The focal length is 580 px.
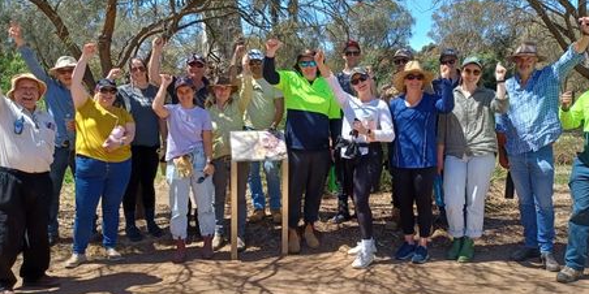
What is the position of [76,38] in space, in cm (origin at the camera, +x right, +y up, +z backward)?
(-361, 180, -968)

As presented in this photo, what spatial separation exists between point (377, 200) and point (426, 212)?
274 centimetres

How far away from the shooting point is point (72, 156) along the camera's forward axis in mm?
6101

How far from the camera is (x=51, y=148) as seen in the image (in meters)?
4.85

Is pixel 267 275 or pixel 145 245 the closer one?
pixel 267 275

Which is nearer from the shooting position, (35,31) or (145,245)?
(145,245)

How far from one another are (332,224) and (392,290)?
1.91 metres

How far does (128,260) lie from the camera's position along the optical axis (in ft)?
18.6

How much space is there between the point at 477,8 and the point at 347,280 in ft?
14.5

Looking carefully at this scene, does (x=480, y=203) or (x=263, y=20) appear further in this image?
(x=263, y=20)

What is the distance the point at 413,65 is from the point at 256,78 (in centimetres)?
158

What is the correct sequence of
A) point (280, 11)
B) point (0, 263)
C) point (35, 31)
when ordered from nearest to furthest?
point (0, 263)
point (280, 11)
point (35, 31)

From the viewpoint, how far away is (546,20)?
6.64 meters

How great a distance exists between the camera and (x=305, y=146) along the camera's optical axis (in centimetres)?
545

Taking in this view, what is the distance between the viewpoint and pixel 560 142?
1332 centimetres

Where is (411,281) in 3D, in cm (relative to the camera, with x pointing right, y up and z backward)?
(100, -115, -491)

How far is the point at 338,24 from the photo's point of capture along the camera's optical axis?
6981 millimetres

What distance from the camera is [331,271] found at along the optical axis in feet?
17.1

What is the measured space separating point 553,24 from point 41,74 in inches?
230

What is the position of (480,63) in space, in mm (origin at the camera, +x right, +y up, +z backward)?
(1723, 779, -5246)

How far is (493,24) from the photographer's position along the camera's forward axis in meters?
8.57

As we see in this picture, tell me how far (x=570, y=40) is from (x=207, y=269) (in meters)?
5.50

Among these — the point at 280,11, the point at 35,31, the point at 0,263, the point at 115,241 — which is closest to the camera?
the point at 0,263
